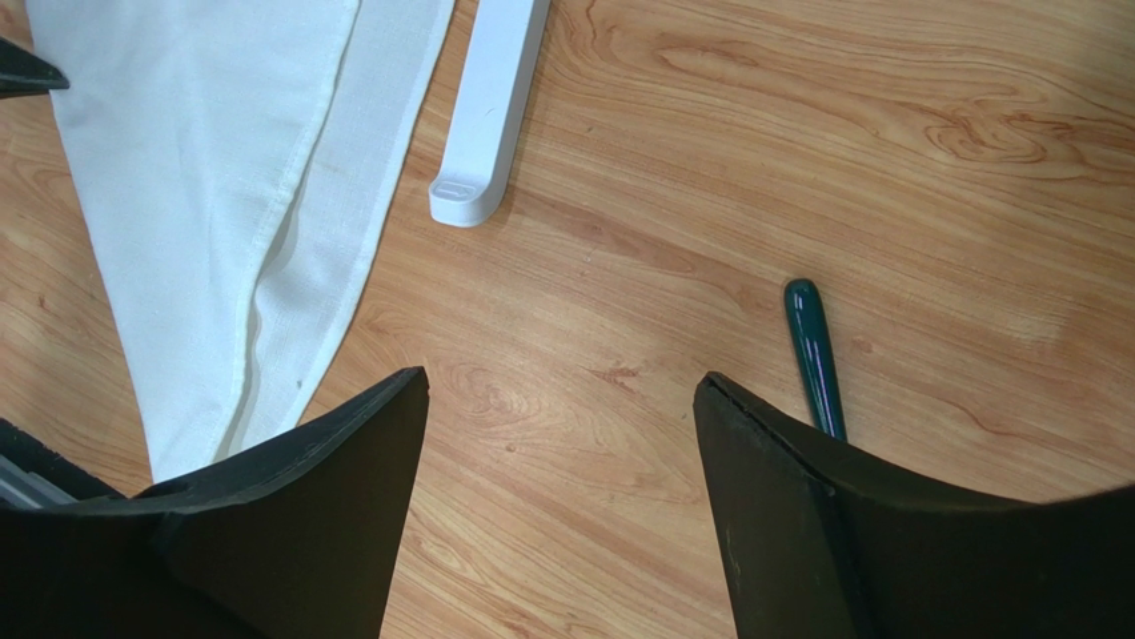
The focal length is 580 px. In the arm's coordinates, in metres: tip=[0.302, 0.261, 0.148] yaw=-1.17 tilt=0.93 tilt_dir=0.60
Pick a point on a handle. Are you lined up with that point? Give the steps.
Handle: at (802, 293)
Spot straight below the gripper: (634, 358)
Error right in the picture: about 0.077 m
Error up in the picture: about 0.029 m
Picture right, in the arm's axes = (cos(yaw), sin(yaw)) = (cos(-1.17), sin(-1.17)) = (0.390, -0.921)
Picture up, in the arm's axes = (-sin(yaw), cos(yaw)) = (0.921, 0.390)
Move = error right * picture right + error up * picture up = 0.077 * (0.390, -0.921) + 0.029 * (0.921, 0.390) = (0.057, -0.060) m
New position = tip + move = (0.302, 0.261) + (0.057, -0.060) = (0.359, 0.201) m
Length of the move = sqrt(0.057^2 + (-0.060)^2) = 0.083 m
Lined up (within 0.02 m)? 0.083 >= 0.02, so no
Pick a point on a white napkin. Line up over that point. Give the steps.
White napkin: at (237, 105)
Spot straight below the gripper: (634, 358)
Error right in the picture: about -0.233 m
Error up in the picture: about 0.150 m
Picture right, in the arm's axes = (cos(yaw), sin(yaw)) = (cos(-1.17), sin(-1.17)) = (0.390, -0.921)
Picture up, in the arm's axes = (-sin(yaw), cos(yaw)) = (0.921, 0.390)
Move = error right * picture right + error up * picture up = -0.233 * (0.390, -0.921) + 0.150 * (0.921, 0.390) = (0.047, 0.273) m
New position = tip + move = (0.302, 0.261) + (0.047, 0.273) = (0.349, 0.534) m
Length of the move = sqrt(0.047^2 + 0.273^2) = 0.277 m
Lined up already (within 0.02 m)? 0.277 >= 0.02, so no
